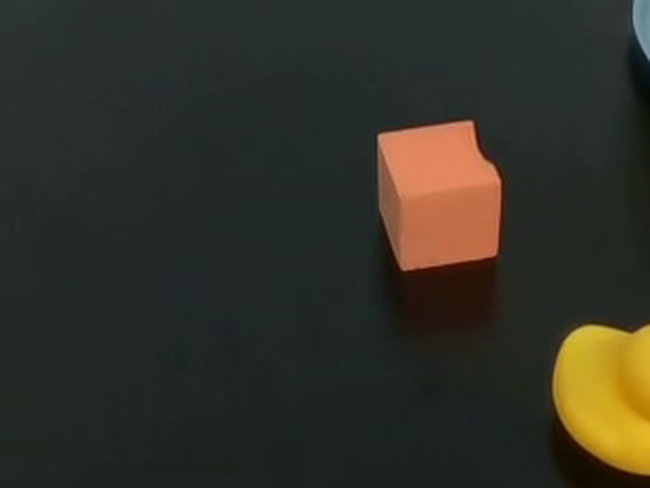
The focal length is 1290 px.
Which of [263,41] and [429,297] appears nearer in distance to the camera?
[429,297]

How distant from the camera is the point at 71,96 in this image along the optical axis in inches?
22.42

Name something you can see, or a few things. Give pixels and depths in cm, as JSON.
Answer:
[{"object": "duck", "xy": [640, 395], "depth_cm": 39.2}]

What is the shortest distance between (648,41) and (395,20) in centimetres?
11.6

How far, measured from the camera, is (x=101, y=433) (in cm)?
42.3

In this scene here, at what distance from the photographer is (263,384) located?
43.5 cm

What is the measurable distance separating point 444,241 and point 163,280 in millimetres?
104

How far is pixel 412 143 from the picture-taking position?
1.564 feet

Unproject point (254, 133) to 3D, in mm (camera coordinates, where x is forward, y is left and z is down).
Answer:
(541, 30, -47)

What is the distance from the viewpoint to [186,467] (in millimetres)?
411

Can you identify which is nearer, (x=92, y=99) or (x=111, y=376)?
(x=111, y=376)

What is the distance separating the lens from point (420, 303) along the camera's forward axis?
0.460 meters

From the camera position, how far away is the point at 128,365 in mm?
445

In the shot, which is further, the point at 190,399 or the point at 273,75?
the point at 273,75

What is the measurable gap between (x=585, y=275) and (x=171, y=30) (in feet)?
0.799

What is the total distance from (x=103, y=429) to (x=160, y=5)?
0.266m

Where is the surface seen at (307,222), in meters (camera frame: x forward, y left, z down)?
(0.496, 0.007, -0.008)

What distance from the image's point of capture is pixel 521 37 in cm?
58.4
